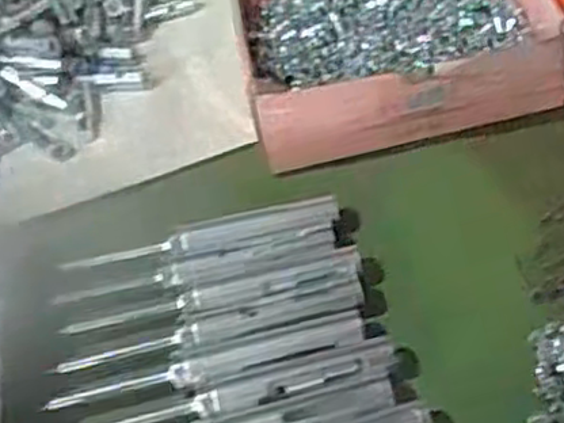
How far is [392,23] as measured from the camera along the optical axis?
50.3cm

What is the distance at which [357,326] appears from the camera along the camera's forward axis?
0.395 meters

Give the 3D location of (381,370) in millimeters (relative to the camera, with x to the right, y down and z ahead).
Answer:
(44, 70, 379)

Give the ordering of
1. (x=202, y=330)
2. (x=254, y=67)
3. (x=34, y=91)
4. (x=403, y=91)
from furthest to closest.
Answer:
1. (x=34, y=91)
2. (x=254, y=67)
3. (x=403, y=91)
4. (x=202, y=330)

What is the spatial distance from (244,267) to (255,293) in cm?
1.7

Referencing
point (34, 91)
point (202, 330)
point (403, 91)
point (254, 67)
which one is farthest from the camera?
point (34, 91)

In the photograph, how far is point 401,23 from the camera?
1.644ft

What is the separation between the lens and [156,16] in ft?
1.982

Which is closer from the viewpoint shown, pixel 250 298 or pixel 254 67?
pixel 250 298

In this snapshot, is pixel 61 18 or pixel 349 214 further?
pixel 61 18

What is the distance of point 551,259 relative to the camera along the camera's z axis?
41.1 centimetres

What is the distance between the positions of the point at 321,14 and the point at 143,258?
187mm

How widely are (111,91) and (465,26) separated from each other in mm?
225

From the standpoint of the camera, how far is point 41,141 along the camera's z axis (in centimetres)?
54.1

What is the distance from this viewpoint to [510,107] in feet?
1.564

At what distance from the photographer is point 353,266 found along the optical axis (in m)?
0.420

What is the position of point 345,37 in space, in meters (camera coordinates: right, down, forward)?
(0.037, -0.101, 0.502)

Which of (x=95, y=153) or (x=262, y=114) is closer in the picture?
(x=262, y=114)

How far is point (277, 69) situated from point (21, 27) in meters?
0.189

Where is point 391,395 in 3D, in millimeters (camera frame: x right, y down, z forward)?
(47, 80, 371)

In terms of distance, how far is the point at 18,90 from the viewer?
566mm

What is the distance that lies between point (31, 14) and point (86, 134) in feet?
0.346

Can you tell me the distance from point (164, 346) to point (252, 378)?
4.6 centimetres
